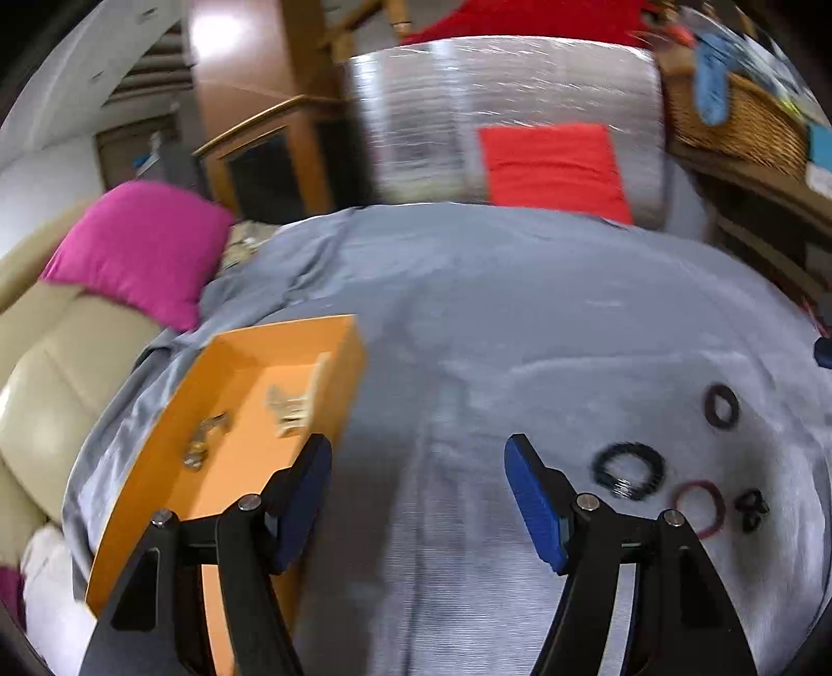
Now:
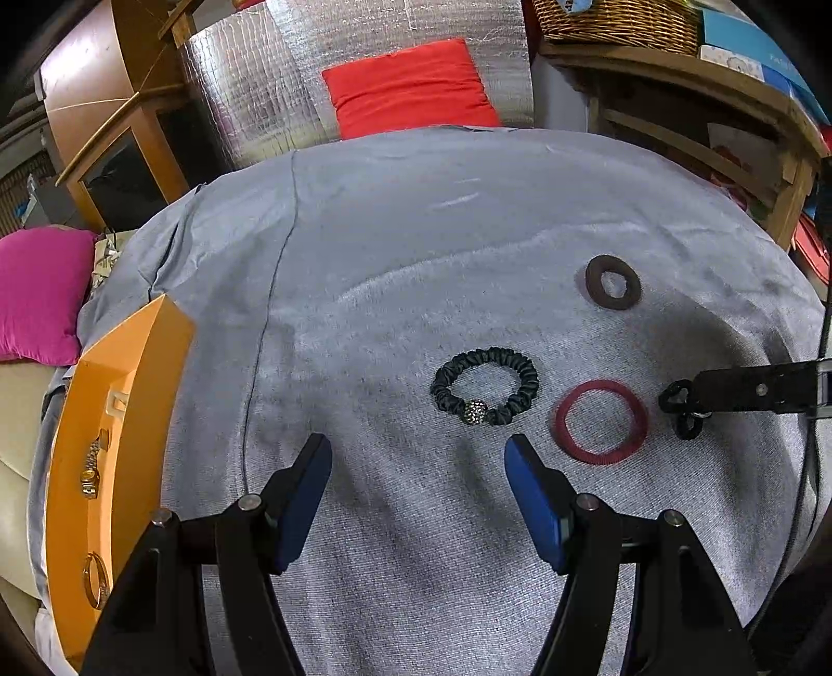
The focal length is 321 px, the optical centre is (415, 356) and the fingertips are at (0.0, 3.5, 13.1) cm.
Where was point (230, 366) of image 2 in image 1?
[404, 401]
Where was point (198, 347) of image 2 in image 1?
[370, 373]
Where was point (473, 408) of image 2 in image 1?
[620, 485]
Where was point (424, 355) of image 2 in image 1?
[585, 437]
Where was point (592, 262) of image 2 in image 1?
[709, 387]
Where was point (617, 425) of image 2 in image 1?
[707, 514]
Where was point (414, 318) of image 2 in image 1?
[577, 405]
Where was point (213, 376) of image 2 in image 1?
[387, 406]
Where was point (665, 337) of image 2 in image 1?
[748, 454]
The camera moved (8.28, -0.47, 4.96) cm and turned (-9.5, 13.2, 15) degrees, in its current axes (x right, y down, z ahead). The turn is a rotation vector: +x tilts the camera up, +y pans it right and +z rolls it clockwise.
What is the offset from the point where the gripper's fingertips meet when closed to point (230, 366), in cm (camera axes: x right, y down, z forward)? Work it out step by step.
Match in image 1: (404, 401)
Lens distortion: too large to triangulate
Depth by eye ≈ 23.8 cm
Right of the camera ≈ -15.7 cm
Down from the camera ≈ 0.8 cm
From the fingertips = (right, down, depth) - fingertips = (-15.7, 0.8, 23.8) - (0.0, 3.5, 13.1) = (-15.7, -2.7, 10.7) cm
Would the fingertips close on that exact spot? no
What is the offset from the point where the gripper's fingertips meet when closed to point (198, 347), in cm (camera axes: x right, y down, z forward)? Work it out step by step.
Match in image 1: (370, 373)
Lens distortion: too large to triangulate
Depth by eye ≈ 23.8 cm
Right of the camera ≈ -19.4 cm
Down from the camera ≈ -0.8 cm
From the fingertips = (right, down, depth) - fingertips = (-19.4, -0.8, 23.8) - (0.0, 3.5, 13.1) = (-19.4, -4.3, 10.7) cm
Would the fingertips close on that exact spot? no
